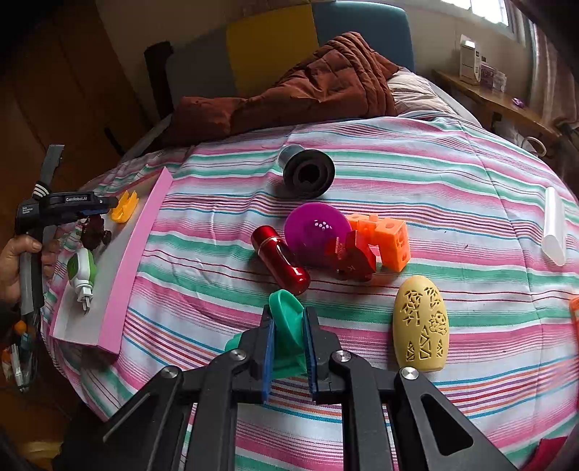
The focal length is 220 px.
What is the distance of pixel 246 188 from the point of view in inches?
10.90

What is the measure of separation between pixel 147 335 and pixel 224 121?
1.260 feet

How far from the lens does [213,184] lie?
0.298 meters

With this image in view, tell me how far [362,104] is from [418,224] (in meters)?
0.279

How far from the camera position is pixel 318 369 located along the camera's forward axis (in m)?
0.073

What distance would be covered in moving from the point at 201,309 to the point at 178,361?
0.053 m

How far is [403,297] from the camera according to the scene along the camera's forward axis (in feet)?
0.460

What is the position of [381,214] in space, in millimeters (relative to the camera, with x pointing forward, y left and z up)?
(213, -96, 40)

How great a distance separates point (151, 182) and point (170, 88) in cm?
89.1

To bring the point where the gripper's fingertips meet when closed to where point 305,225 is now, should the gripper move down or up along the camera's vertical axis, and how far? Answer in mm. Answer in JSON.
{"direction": "up", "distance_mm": 59}

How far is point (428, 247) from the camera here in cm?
18.0

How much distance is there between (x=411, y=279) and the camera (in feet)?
0.480

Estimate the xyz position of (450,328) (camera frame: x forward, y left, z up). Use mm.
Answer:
(134, -128, -59)

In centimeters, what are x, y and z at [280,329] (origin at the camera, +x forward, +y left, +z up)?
(10.7, 0.4, -3.8)

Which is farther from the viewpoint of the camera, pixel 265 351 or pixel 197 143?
pixel 197 143

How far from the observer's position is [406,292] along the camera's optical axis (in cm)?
14.1

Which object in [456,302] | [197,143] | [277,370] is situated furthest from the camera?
[197,143]

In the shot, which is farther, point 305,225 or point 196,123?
point 196,123

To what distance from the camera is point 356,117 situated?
13.49 inches

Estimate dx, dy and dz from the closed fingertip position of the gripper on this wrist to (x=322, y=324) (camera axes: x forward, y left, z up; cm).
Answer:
(3.3, -2.5, -1.7)

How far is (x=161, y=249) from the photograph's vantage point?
0.778ft

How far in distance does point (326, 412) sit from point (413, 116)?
0.491 metres

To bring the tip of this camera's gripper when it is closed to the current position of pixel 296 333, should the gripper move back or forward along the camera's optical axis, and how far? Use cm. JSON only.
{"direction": "back", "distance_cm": 2.1}

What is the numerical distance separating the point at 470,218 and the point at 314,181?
0.186m

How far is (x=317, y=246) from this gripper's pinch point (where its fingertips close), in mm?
73

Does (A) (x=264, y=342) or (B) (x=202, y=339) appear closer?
(A) (x=264, y=342)

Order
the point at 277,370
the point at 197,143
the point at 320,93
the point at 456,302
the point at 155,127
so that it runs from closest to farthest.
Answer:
the point at 277,370 → the point at 456,302 → the point at 320,93 → the point at 197,143 → the point at 155,127
